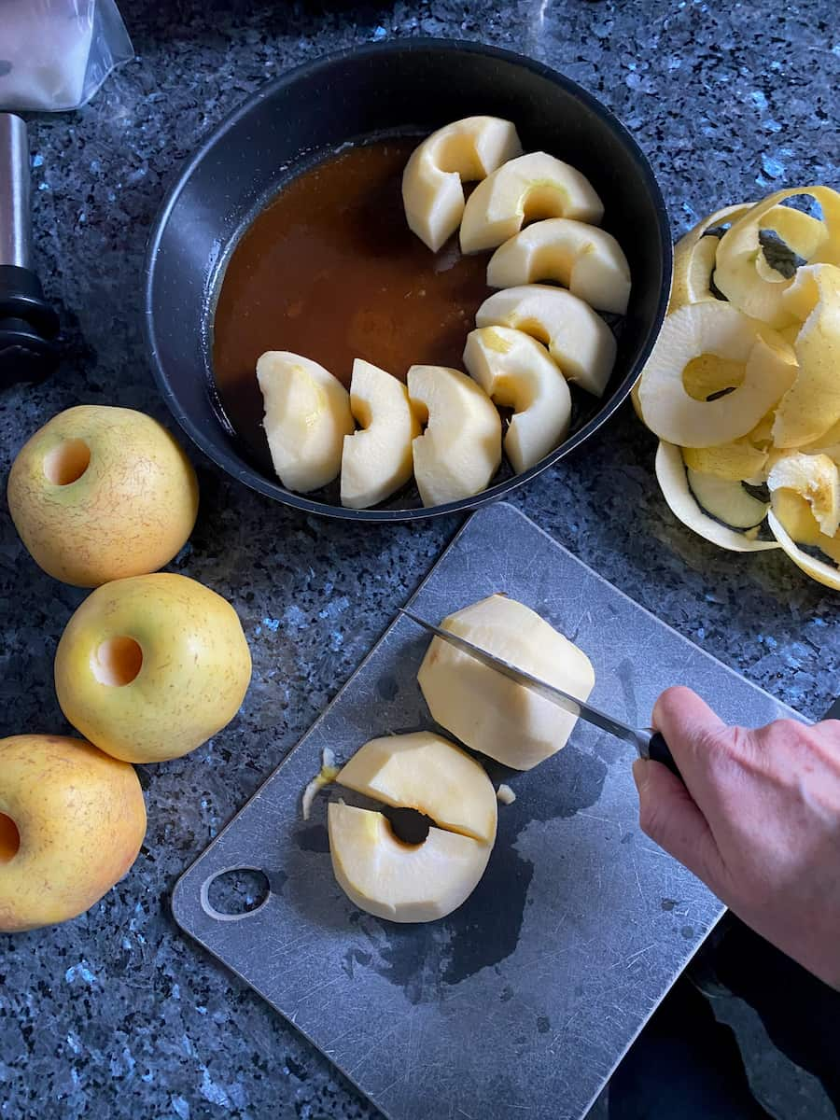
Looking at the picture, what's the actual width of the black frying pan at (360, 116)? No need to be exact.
About 235 mm
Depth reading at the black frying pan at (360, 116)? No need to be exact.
About 710 mm
